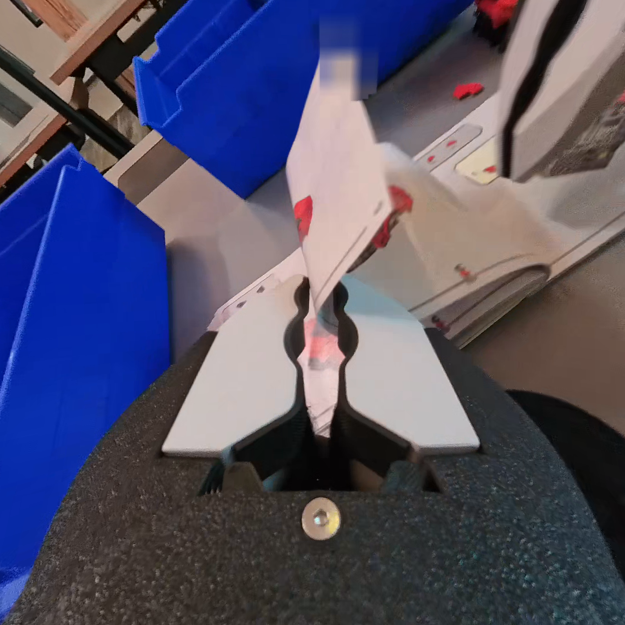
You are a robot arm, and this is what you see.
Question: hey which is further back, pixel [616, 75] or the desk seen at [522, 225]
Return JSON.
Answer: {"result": "desk seen at [522, 225]"}

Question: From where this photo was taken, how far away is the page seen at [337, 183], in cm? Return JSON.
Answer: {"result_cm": 10.1}

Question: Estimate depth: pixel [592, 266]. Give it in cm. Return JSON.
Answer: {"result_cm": 14.1}

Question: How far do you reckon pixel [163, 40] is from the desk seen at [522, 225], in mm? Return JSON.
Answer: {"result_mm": 416}

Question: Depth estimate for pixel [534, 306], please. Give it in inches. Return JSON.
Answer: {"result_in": 5.8}

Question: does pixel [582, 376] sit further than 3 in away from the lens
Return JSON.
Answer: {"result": true}

